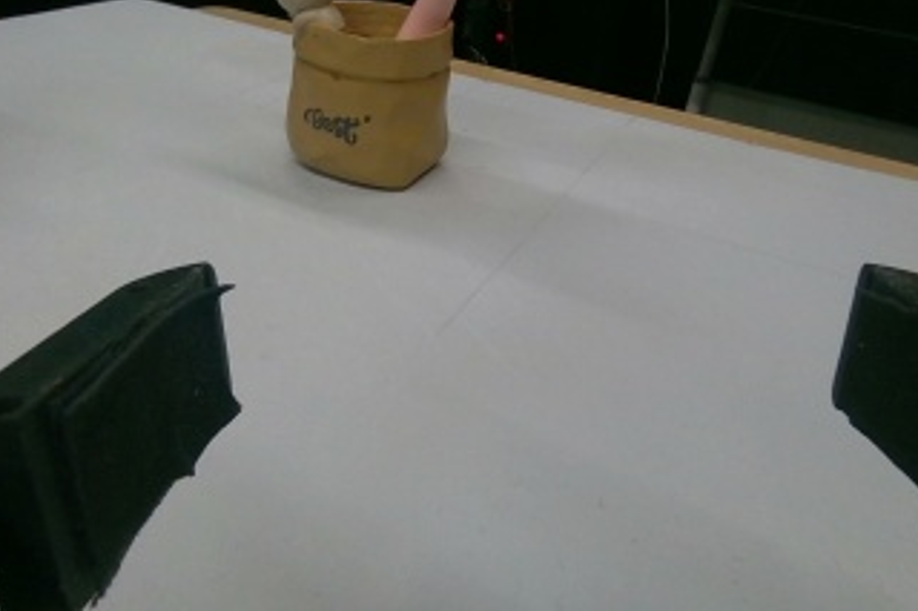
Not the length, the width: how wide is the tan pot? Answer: 7.5 centimetres
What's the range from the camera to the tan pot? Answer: 29.9 centimetres
